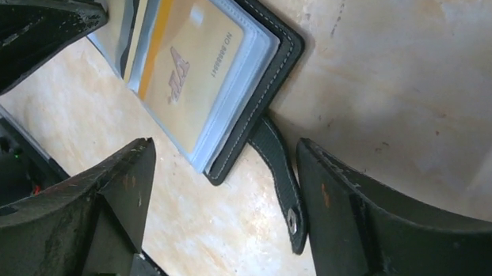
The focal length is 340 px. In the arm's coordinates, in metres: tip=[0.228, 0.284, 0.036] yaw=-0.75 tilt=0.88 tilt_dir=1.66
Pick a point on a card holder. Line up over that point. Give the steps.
Card holder: pixel (253, 130)
Spot straight below the gripper: (251, 131)
Error right in the image: about 0.000 m
Error up in the image: about 0.000 m
Image right, in the arm's axes = (cos(yaw), sin(yaw)) = (cos(-0.75), sin(-0.75)) = (0.732, -0.682)
Image up, in the arm's axes = (-sin(yaw), cos(yaw)) = (0.682, 0.732)
Move = error right * image right + error up * image up = 0.000 * (0.732, -0.682) + 0.000 * (0.682, 0.732) = (0.000, 0.000) m
Goal = tip + move = (0.228, 0.284) + (0.000, 0.000) = (0.228, 0.284) m
Distance to move = sqrt(0.000^2 + 0.000^2) = 0.000 m
Lined up before the move (within 0.02 m)? 0.000 < 0.02, so yes
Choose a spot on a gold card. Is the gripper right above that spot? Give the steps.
Gold card: pixel (196, 38)
Spot straight below the gripper: (251, 131)
Error right in the image: about -0.031 m
Error up in the image: about 0.041 m
Image right, in the arm's axes = (cos(yaw), sin(yaw)) = (cos(-0.75), sin(-0.75)) = (0.732, -0.682)
Image up, in the arm's axes = (-sin(yaw), cos(yaw)) = (0.682, 0.732)
Move = error right * image right + error up * image up = -0.031 * (0.732, -0.682) + 0.041 * (0.682, 0.732) = (0.005, 0.051) m
Goal = tip + move = (0.228, 0.284) + (0.005, 0.051) = (0.233, 0.335) m
Distance to move = sqrt(0.005^2 + 0.051^2) = 0.051 m
Lined up (within 0.02 m)? 0.051 >= 0.02, so no
